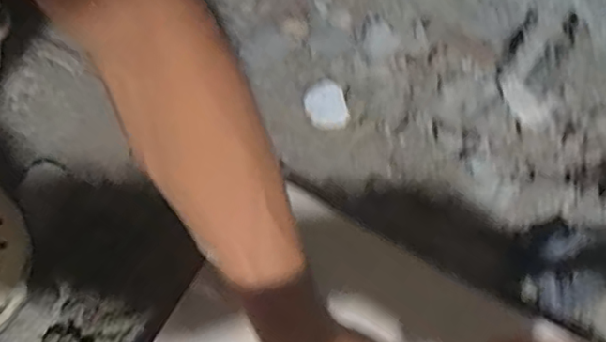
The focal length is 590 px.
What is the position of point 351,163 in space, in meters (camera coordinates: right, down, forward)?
(0.046, -0.008, 0.561)

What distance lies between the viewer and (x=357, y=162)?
56.2 centimetres

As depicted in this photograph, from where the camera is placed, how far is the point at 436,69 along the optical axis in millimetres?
616

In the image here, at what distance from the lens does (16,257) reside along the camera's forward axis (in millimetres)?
504

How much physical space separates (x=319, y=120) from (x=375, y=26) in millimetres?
127

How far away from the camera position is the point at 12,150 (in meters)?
0.565

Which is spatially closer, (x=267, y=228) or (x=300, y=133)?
(x=267, y=228)

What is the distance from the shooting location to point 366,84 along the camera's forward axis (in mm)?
599

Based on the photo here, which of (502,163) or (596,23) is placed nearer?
(596,23)

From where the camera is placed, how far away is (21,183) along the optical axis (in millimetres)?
548

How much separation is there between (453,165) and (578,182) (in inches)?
4.71

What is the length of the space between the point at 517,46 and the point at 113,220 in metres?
0.430

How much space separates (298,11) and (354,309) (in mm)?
332

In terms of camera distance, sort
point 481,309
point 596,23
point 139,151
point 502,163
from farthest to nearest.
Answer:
1. point 502,163
2. point 596,23
3. point 481,309
4. point 139,151

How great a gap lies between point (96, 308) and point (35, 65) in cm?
24.6

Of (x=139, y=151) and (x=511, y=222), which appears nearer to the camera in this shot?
(x=139, y=151)

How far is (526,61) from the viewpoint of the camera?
59.4cm

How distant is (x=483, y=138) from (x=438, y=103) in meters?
0.057

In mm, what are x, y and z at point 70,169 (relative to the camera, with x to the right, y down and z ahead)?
(-223, -1, 568)

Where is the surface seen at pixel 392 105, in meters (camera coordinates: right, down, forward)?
(0.089, -0.065, 0.590)

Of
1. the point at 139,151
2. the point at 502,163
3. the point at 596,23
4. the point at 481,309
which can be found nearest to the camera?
the point at 139,151

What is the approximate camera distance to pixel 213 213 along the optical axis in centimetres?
36.2

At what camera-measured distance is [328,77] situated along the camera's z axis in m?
0.599
